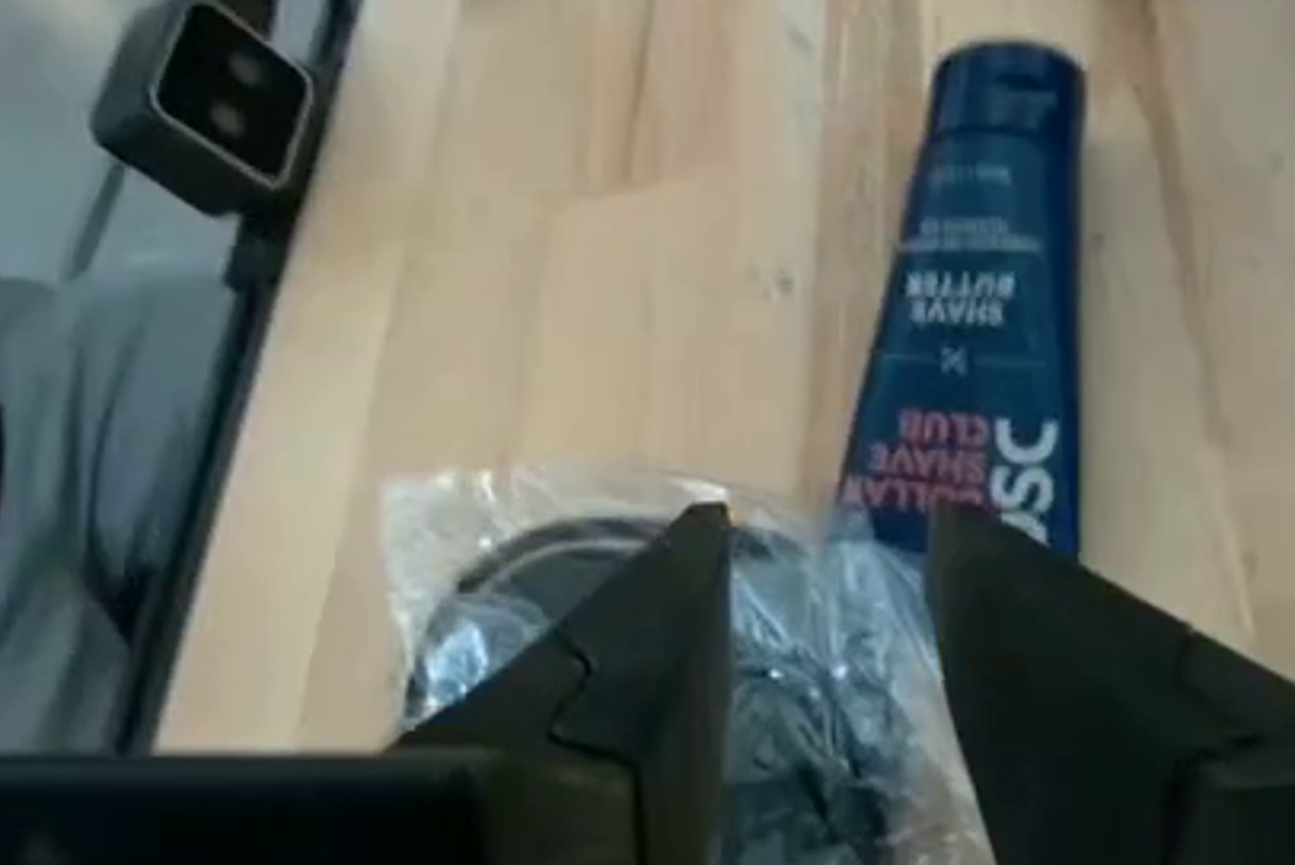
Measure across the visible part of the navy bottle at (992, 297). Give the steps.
True span ≈ 3.1 cm
Edge pixels: (887, 296), (1076, 299)
Span in pixels = √((1076 - 887)² + (299 - 296)²) = 189 px
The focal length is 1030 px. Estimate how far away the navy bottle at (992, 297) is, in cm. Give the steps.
Distance = focal length · true span / span in pixels = 1030 · 3.1 / 189 = 16.9 cm
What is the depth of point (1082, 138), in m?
0.18
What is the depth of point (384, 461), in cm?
24.0
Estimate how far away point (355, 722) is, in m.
0.21
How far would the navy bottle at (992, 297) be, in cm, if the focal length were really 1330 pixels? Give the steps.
Distance = focal length · true span / span in pixels = 1330 · 3.1 / 189 = 21.8 cm
